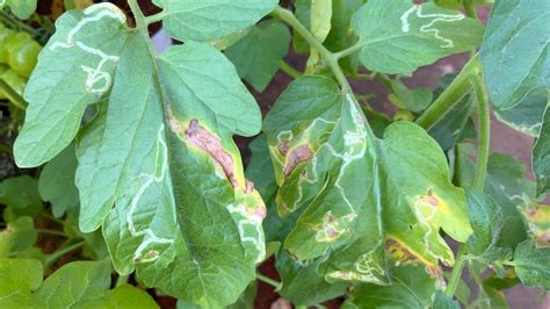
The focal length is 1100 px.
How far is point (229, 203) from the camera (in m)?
0.358
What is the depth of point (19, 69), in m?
0.456
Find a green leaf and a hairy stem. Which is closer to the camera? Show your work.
Green leaf: at (174, 174), depth ~ 35.6 cm
Hairy stem: at (325, 57), depth ~ 40.9 cm
Compare the depths: 35.6 < 40.9
Closer: green leaf
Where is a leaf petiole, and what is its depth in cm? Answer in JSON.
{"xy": [482, 130], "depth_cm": 41.8}
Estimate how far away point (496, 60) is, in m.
0.350
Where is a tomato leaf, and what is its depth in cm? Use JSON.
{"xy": [359, 186], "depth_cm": 39.1}
